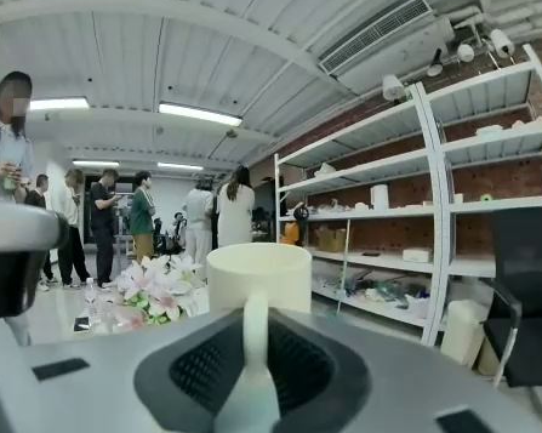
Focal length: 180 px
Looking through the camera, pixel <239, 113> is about 3.10 m away.
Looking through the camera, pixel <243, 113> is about 2.85 m away.
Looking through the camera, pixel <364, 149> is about 2.26 m away.
